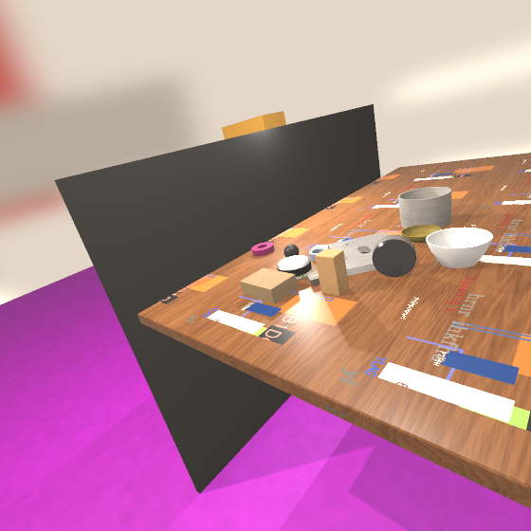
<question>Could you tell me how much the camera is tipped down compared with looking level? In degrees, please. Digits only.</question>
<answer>21</answer>
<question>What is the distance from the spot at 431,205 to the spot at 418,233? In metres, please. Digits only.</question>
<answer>0.081</answer>
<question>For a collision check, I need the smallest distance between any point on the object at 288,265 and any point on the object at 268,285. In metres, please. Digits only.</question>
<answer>0.013</answer>
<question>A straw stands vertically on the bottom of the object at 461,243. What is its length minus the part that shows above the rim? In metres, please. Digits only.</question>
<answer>0.053</answer>
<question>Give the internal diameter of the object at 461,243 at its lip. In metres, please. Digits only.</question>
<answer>0.112</answer>
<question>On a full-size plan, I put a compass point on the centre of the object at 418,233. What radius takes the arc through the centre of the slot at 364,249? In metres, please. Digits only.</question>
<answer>0.157</answer>
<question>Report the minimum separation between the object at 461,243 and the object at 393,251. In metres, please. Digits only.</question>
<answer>0.028</answer>
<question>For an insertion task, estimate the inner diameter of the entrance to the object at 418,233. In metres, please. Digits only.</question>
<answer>0.088</answer>
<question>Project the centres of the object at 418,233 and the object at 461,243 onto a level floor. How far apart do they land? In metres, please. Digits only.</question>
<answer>0.167</answer>
